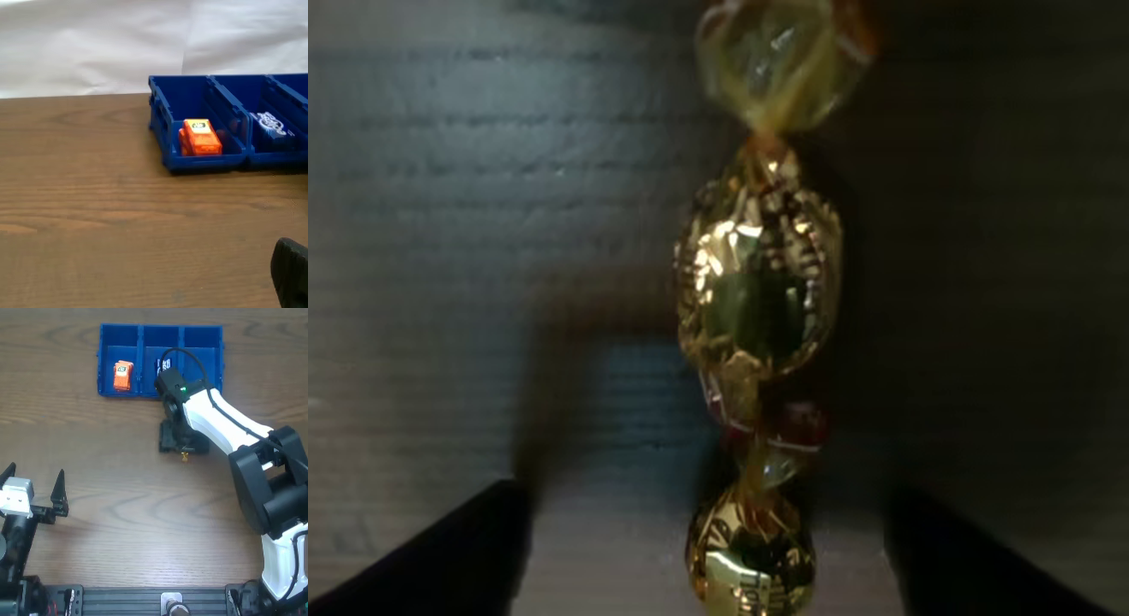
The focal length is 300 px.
How far laterally do the gripper fingers have to travel to be aligned with the blue-white candy at (271, 124)?
Answer:
Right: 189 mm.
How much more forward travel do the fingers need to be level with the blue-white candy at (271, 124)?
Answer:
Around 327 mm.
